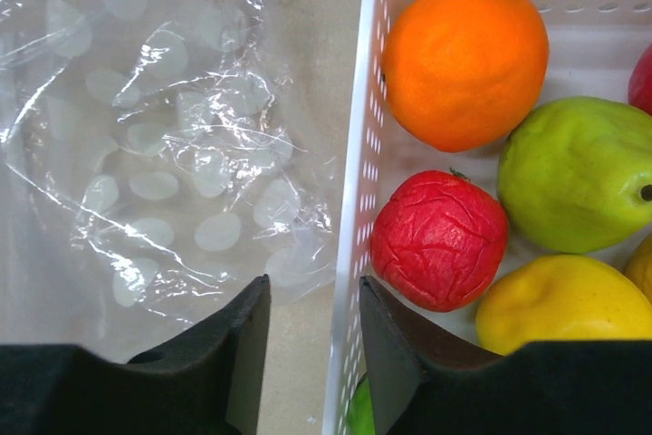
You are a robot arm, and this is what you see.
Input: Which way should the orange fruit located at column 465, row 47 slide to get farther from the centre of the photo, right or left?
Output: right
Input: If an object sitting exactly at the photo's centre swapped places with the wrinkled red fruit located at column 438, row 237, which way would that object move, right or left?
Output: right
Input: To tap the wrinkled red fruit located at column 438, row 237 on the edge farthest from the gripper, which edge should the gripper aim for, left or right as seen by the camera?
Output: right
Input: After turning the picture upside down, would the wrinkled red fruit located at column 438, row 237 end up nearer the bottom edge than the orange fruit located at column 465, row 47?
Output: no
